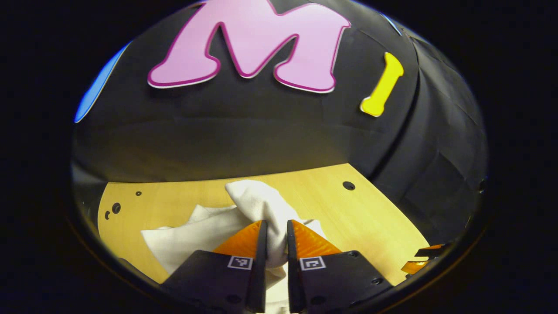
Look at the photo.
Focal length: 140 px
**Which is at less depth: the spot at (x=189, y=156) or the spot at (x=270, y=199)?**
The spot at (x=270, y=199)

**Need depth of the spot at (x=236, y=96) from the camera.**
21.0 centimeters

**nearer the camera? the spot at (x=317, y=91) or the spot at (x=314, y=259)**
The spot at (x=314, y=259)

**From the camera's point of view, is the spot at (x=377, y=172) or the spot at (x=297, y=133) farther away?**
The spot at (x=377, y=172)

